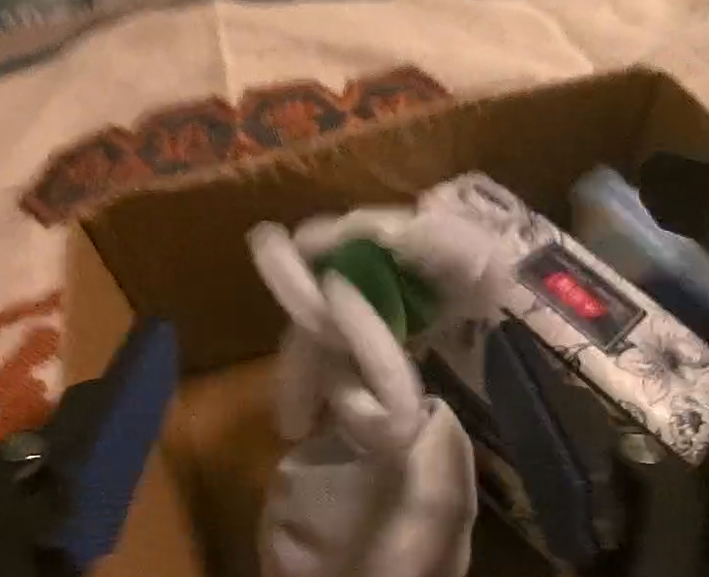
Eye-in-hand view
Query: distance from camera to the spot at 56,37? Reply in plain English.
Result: Looks like 15.2 inches.
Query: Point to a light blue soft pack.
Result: 669,253
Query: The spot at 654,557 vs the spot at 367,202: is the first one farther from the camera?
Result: No
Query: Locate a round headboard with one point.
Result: I can't find the round headboard in this picture.
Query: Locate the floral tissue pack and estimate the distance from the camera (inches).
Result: 582,302, 6.3 inches
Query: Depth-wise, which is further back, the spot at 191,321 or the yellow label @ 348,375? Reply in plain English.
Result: This image doesn't seem to have a yellow label in it.
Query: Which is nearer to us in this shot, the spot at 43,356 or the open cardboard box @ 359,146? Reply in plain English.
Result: the open cardboard box @ 359,146
